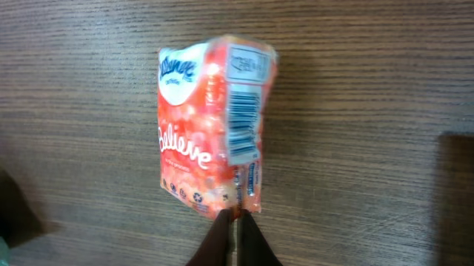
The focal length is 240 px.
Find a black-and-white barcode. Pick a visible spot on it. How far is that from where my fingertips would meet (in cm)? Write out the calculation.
Where the fingertips would meet: pixel (234, 220), depth ≈ 9.5 cm
Black-and-white barcode: pixel (244, 93), depth ≈ 8.8 cm
Ahead = object depth − fingertip depth = 8.8 − 9.5 = -0.7 cm
Right of the fingertips ≈ 0.4 cm
Down from the fingertips ≈ -4.9 cm
Straight-line distance = √(ahead² + right² + down²) = √((-0.7)² + 0.4² + (-4.9)²) = 5.0 cm
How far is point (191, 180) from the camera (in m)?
0.100
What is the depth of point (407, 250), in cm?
13.2
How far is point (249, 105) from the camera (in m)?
0.091
